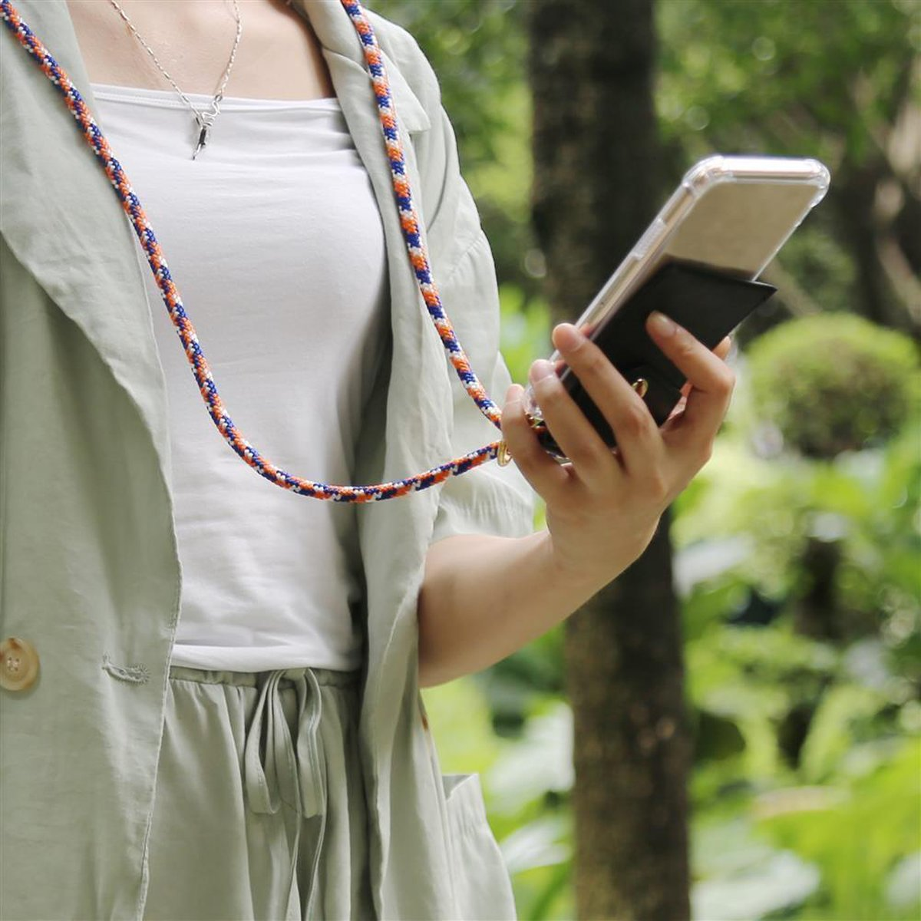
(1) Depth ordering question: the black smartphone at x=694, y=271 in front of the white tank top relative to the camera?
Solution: Yes.
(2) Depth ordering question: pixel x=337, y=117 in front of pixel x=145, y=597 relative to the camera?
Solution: No.
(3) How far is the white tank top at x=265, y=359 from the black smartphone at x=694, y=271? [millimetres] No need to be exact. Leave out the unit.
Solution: 254
